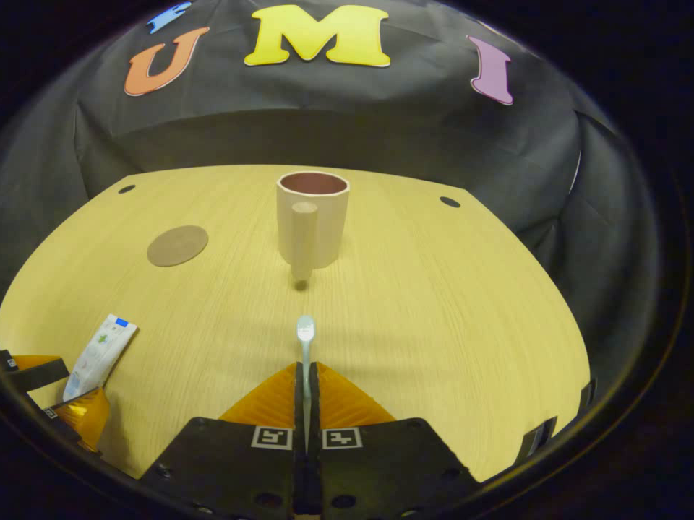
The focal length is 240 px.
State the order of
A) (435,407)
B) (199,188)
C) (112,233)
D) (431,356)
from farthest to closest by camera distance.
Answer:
1. (199,188)
2. (112,233)
3. (431,356)
4. (435,407)

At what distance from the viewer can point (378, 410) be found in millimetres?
87

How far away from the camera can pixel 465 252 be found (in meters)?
0.344

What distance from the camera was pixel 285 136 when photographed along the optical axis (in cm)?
48.6

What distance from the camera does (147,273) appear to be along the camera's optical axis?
0.209 meters

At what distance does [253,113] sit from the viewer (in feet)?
1.416

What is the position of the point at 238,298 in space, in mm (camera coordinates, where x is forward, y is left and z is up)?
(210, 104, -41)

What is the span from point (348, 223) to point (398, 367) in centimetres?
24.1

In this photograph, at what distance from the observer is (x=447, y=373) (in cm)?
18.1

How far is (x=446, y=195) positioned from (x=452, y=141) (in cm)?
17.2

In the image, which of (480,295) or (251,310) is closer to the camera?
(251,310)

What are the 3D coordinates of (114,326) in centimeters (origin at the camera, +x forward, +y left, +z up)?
(13.5, 22.0, -6.8)

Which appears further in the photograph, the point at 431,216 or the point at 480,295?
the point at 431,216

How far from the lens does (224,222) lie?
0.310 meters

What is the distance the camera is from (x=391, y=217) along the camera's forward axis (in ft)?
1.278

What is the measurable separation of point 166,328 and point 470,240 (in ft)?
1.489

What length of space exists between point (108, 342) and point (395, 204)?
1.593 feet

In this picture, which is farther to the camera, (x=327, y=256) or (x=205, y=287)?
(x=327, y=256)

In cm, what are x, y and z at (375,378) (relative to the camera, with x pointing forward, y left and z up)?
(17.1, -2.7, -10.7)

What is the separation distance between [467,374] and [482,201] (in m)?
0.640

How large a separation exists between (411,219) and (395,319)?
0.756 ft

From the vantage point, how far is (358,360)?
182 mm

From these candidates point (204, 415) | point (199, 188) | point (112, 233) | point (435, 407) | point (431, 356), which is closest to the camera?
point (204, 415)
